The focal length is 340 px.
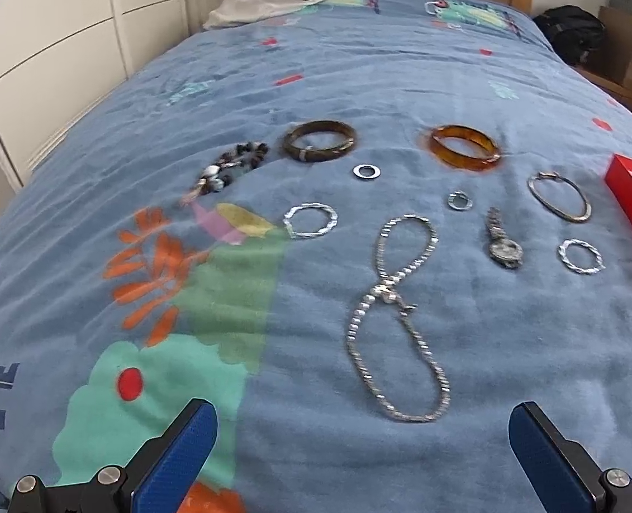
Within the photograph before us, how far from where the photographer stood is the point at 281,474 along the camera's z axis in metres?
0.151

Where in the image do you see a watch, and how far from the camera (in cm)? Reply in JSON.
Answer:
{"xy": [504, 245], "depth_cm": 23.8}

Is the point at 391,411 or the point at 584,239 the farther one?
the point at 584,239

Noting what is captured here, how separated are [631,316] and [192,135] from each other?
481 mm

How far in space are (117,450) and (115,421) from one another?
20mm

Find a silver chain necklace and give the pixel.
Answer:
(399, 319)

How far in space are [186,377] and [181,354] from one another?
0.055 feet

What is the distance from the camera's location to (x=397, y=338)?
19.9cm

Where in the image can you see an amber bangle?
(465, 145)

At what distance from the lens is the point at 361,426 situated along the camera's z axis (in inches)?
6.48

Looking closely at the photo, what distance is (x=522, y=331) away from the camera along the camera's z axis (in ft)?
0.621

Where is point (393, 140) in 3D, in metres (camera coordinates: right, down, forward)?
(0.076, -0.122, 0.338)

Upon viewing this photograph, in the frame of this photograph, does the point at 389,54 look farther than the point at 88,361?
Yes

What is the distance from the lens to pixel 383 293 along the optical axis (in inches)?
8.70

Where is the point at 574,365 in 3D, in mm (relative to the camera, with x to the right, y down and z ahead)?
(164, 66, 166)

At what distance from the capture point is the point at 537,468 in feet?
0.229

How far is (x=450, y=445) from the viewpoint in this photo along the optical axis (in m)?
0.150

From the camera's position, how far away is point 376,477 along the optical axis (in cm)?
14.4

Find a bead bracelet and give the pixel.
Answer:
[232,167]

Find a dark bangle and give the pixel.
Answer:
(319, 142)

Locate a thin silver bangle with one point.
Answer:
(560, 196)

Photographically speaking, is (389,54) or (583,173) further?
(389,54)

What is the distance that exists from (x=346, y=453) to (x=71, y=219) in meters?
0.374
